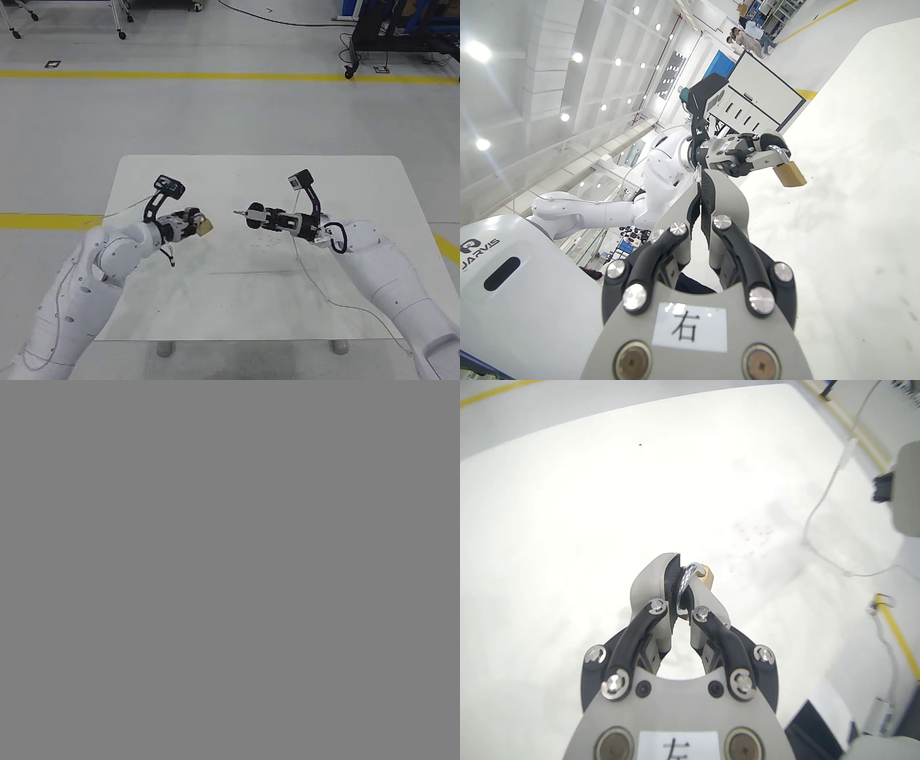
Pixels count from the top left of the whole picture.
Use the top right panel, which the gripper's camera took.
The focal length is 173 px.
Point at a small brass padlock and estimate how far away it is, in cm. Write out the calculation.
Position in the image: (791, 175)
Edges: (775, 172), (793, 161)
Span in pixels = sqrt((793 - 775)^2 + (172 - 161)^2) = 21 px
Physical span: about 2.7 cm
Depth = focal length * physical span / span in pixels = 173 * 2.7 / 21 = 22.2 cm
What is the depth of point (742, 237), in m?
0.079
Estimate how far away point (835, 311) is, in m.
0.178
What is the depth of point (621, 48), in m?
3.675
